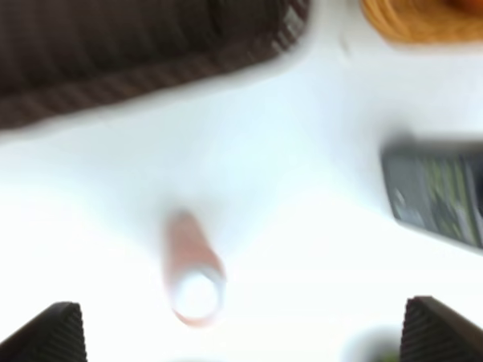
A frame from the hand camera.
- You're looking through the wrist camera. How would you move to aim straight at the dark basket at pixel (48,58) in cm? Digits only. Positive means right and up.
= (-11.3, +3.6)
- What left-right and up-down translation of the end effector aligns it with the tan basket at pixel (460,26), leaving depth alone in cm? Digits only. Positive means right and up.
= (+12.9, +5.5)
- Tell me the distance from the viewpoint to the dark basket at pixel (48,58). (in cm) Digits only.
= 29.8
